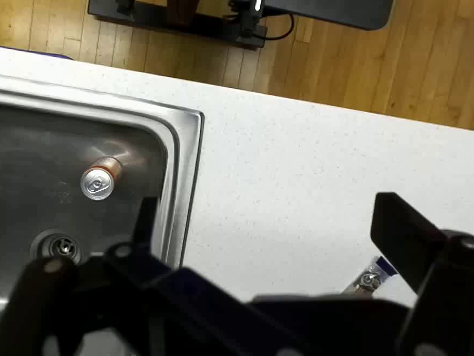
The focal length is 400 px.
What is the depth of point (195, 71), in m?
1.494
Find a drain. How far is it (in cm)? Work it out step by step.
Pixel: (54, 243)
Opposite edges: (32, 241), (83, 248)
Size in the image = √((83 − 32)² + (248 − 241)²) = 51 px
Real size ≈ 9.4 cm
Distance = focal length × real size / size in the image = 400 × 9.4 / 51 = 73.7 cm
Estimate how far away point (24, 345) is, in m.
0.082
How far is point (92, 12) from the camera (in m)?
1.352
